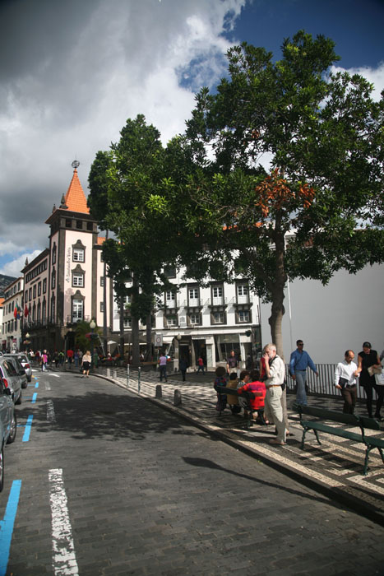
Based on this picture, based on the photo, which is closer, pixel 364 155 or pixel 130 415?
pixel 364 155

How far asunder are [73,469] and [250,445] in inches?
127

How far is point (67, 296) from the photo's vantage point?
52.8 meters

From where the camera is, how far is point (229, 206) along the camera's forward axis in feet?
25.4

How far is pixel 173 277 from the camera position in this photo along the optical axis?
4834 cm

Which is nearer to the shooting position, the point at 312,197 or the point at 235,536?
the point at 235,536

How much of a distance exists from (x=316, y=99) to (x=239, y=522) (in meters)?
7.54

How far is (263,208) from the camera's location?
7230mm

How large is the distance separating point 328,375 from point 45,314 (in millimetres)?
50301

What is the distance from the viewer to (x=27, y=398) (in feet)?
48.6

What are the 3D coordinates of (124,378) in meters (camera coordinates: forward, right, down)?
(24.16, -4.05, 5.46)

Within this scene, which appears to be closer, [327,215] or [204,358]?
[327,215]

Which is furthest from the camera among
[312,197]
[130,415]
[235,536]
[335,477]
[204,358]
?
[204,358]

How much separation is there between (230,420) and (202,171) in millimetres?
6107

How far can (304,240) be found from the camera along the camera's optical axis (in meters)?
9.09

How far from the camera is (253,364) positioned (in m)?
16.0

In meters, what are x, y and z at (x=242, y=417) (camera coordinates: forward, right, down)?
(10.45, 1.30, 3.37)

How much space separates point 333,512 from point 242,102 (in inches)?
296

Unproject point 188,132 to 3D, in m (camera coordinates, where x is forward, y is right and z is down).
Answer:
(9.17, -0.08, -3.56)

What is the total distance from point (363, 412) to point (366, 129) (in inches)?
275

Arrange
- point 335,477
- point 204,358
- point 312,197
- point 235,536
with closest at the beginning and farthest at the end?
point 235,536 < point 335,477 < point 312,197 < point 204,358

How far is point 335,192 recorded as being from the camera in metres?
7.93

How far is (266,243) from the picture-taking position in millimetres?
9508
